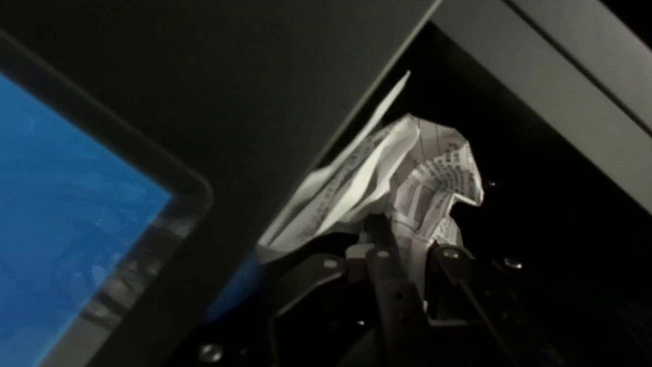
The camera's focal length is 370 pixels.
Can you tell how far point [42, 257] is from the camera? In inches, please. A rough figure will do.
about 3 inches
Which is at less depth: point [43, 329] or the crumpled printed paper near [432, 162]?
point [43, 329]
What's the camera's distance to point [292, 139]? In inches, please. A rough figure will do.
about 3 inches
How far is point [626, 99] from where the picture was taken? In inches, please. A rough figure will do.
about 5 inches
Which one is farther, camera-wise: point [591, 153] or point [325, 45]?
point [591, 153]
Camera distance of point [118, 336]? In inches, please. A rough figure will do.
about 3 inches
